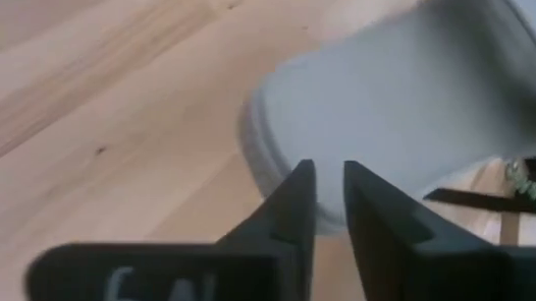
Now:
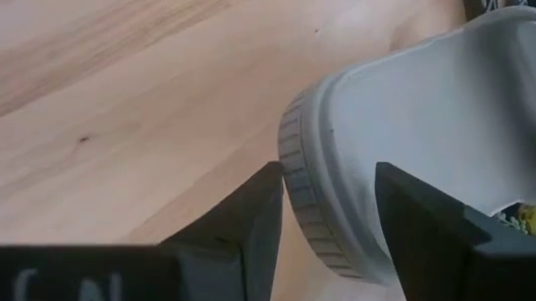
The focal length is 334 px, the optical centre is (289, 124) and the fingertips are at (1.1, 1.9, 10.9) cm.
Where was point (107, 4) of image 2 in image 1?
[106, 31]
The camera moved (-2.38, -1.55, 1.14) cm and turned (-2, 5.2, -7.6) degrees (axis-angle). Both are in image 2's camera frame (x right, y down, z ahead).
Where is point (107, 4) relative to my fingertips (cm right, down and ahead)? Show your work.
In image 1: (106, 31)
Lens distortion: small
With the camera's turn undone = (106, 31) rotated by (2, -5.2, 7.6) degrees = (78, -14)
Shift in x = 78 - 107 = -29 px
Pixels from centre = 78 - 289 = -211 px
Depth = (focal length * move right - pixels from centre * move ahead) / shift = (334 * (-2.38) - (-211) * 1.14) / (-29) = (-794.92 - (-240.54)) / (-29) = -554.38 / (-29) = 19.1 cm
Right of the camera ≈ -10.5 cm
Down from the camera ≈ -7.0 cm
From the fingertips = (right, down, depth) - fingertips = (-10.5, -7.0, 19.1) - (1.1, 1.9, 10.9) = (-11.6, -8.9, 8.2) cm
If I closed now, would that point be between the fingertips? no
